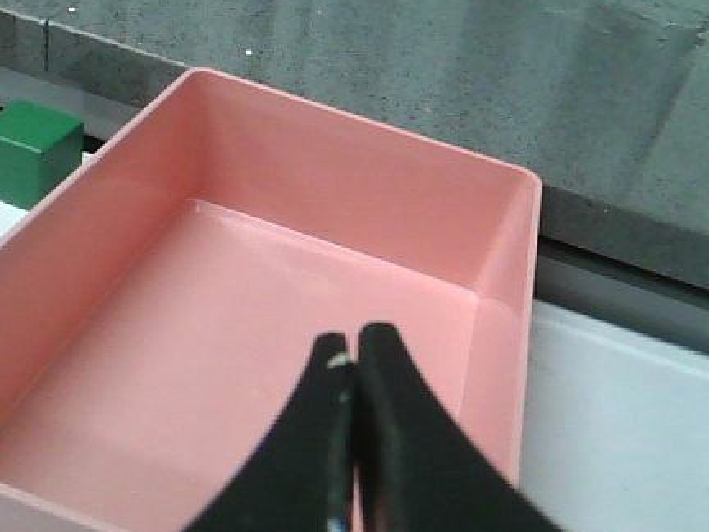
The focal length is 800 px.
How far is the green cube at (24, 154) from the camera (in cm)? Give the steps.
Physical size: about 6.6 cm
Edge pixels: (10, 202), (39, 106)
Apparent size = sqrt((39 - 10)^2 + (202 - 106)^2) = 100 px
Distance from the camera = focal length * physical size / apparent size = 800 * 6.6 / 100 = 52.8 cm
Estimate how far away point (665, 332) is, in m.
0.553
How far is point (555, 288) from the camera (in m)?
0.558
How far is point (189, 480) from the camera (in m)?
0.383
